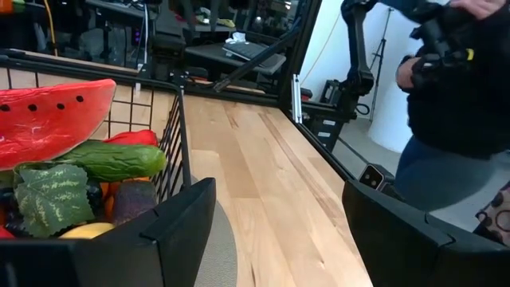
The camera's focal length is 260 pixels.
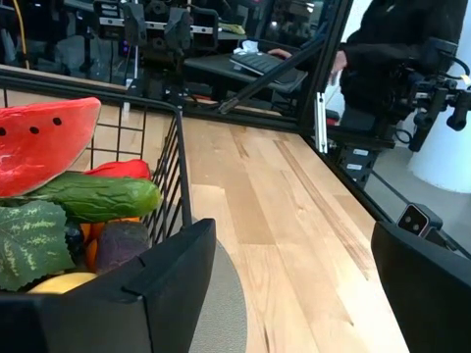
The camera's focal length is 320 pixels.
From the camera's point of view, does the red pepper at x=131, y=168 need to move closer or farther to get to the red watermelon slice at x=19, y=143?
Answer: Closer.
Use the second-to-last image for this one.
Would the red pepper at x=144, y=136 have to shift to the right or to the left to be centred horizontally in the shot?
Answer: Right.
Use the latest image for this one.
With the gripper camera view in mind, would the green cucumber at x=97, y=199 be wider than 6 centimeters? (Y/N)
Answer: N.
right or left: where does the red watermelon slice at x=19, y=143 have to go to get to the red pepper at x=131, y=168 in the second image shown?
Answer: Right.
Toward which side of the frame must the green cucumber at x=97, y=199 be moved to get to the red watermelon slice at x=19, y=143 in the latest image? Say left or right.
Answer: Left.
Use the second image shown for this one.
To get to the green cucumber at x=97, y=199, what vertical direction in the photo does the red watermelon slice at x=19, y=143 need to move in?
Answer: Down.
